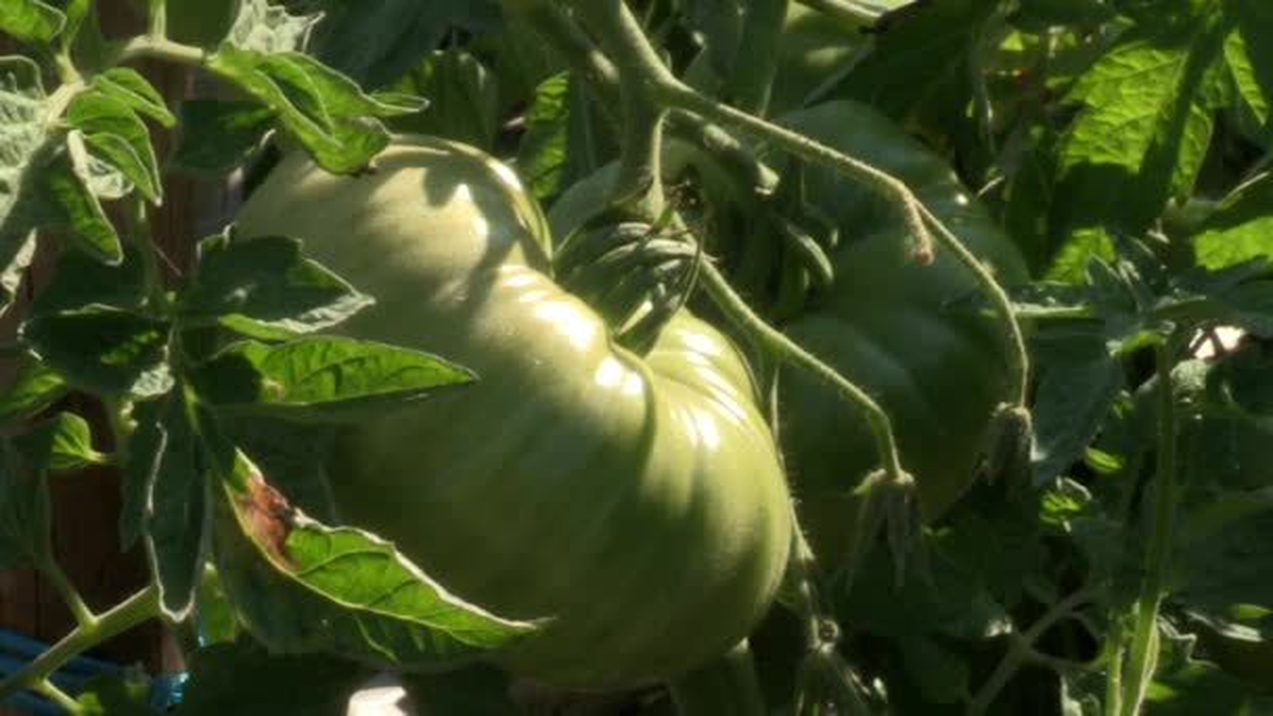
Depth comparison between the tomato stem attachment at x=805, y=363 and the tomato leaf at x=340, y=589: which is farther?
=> tomato stem attachment
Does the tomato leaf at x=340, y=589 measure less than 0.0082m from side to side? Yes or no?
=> no
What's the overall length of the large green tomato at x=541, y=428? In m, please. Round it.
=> 0.11
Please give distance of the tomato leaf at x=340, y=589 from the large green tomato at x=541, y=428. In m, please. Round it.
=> 0.05
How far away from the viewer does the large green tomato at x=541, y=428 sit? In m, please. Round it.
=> 0.53
